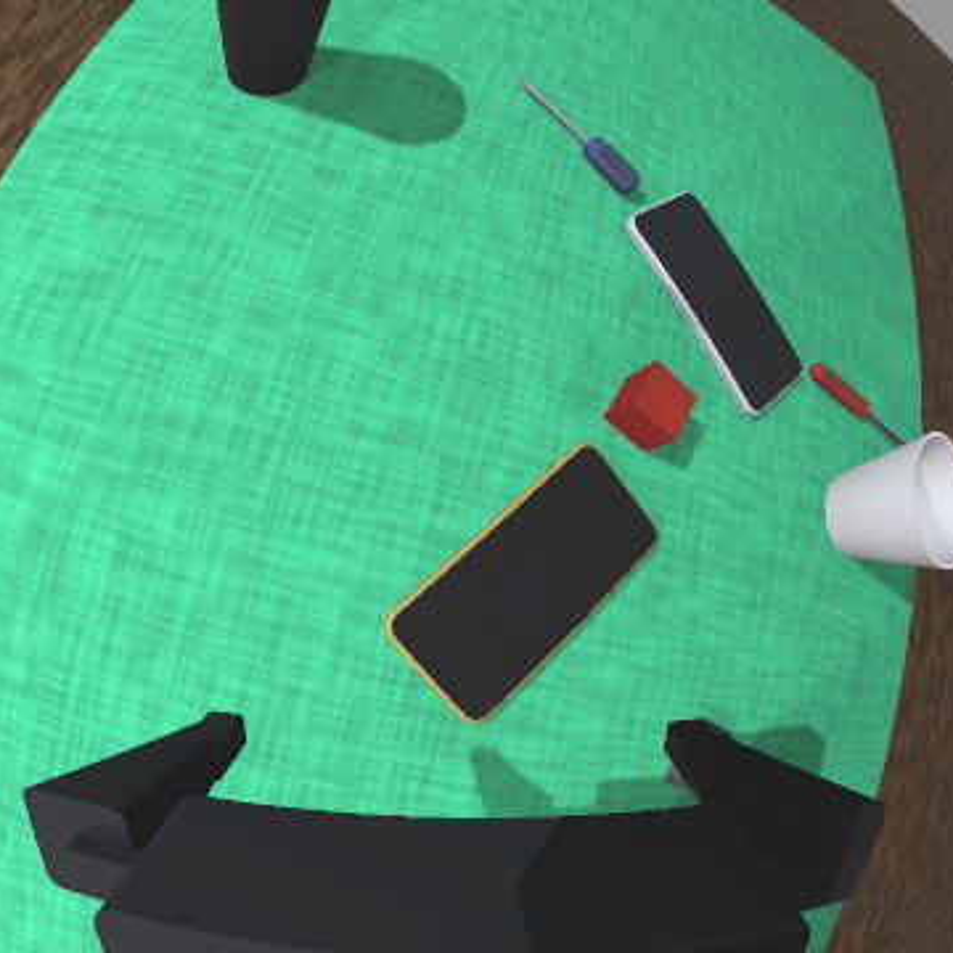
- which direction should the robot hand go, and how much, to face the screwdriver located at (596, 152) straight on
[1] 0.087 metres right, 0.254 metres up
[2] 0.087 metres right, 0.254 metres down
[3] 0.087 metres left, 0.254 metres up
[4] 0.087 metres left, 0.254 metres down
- [1] 0.087 metres right, 0.254 metres up
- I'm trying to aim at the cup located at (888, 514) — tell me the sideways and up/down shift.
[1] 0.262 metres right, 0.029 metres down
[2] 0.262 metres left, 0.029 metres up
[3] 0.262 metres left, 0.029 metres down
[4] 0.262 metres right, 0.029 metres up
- [4] 0.262 metres right, 0.029 metres up
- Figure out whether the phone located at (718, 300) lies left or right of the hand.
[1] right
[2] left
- [1] right
